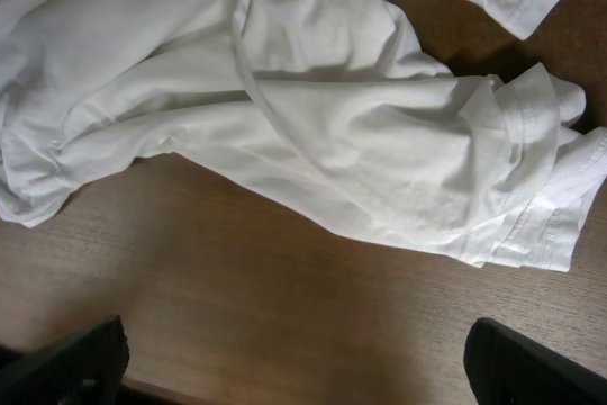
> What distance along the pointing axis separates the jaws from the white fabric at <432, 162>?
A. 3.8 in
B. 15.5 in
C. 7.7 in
C
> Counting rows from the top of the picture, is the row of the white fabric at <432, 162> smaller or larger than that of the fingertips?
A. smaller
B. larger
A
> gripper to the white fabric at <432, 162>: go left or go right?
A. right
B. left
A
